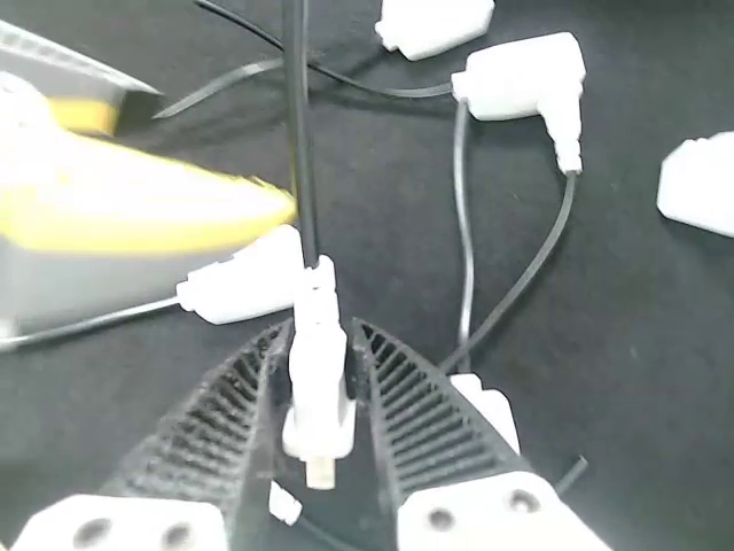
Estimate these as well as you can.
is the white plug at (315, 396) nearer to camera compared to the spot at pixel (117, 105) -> Yes
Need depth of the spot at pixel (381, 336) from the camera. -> 124 mm
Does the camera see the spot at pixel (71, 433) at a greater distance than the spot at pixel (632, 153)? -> No
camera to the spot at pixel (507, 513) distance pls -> 74 mm
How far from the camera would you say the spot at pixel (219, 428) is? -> 92 mm
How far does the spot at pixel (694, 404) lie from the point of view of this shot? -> 217 mm
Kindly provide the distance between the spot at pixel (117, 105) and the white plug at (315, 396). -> 94 mm
